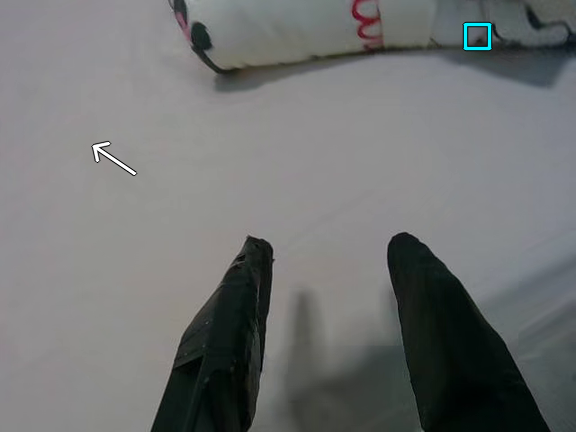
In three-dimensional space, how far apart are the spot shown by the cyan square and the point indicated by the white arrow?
29.3 cm
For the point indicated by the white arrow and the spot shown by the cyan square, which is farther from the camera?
the point indicated by the white arrow
